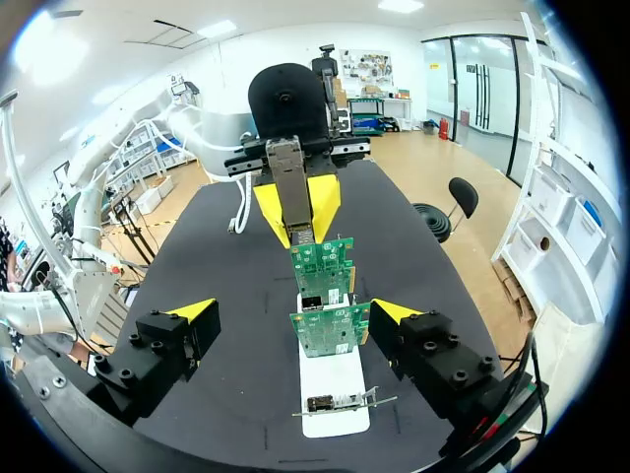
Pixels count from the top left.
farther of pixel (345, 114) and pixel (182, 254): pixel (345, 114)
depth to pixel (300, 290) (mm): 250
pixel (189, 335)–pixel (182, 254) distance (mm): 457
distance camera to pixel (189, 335) (mm): 69
pixel (223, 307) depth estimate (mm): 325
pixel (361, 237) depth (mm): 412
straight-line distance pixel (300, 290) to pixel (345, 114) (mm): 2923
pixel (306, 304) depth from viewpoint (mm): 147
